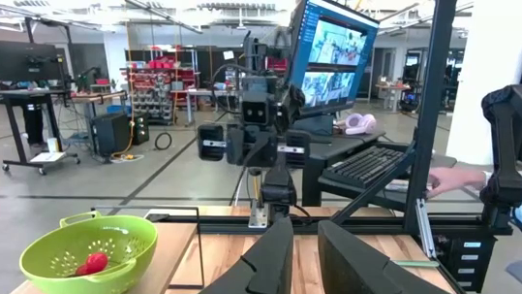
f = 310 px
[request] Which side of the gripper jaws is the red fruit at x=96, y=262 on in the image, right or left?
A. left
B. right
[reply] A
[request] Is the gripper's fingertip position past the red fruit at x=96, y=262 after moving 20 inches forward?
A. Yes
B. No
[reply] A
